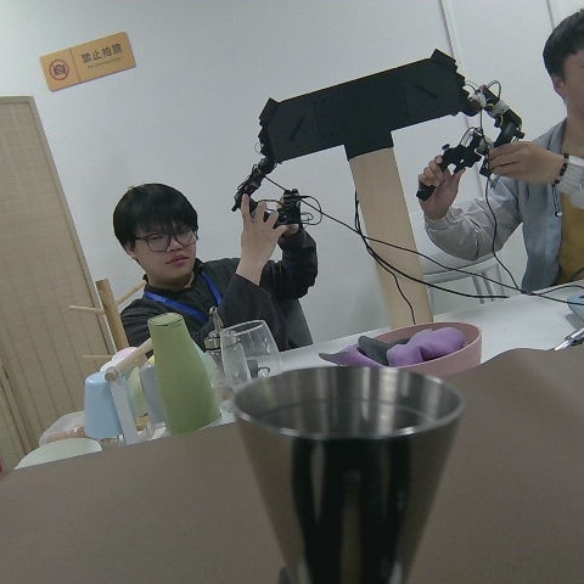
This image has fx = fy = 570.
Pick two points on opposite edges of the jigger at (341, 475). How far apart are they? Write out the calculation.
Real size ≈ 4.6 cm
Edges: (254, 475), (442, 475)
Size in pixels = 442 - 254 = 188 px
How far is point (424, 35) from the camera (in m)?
2.366
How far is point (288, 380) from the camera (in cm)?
17.5
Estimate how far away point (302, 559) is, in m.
0.134
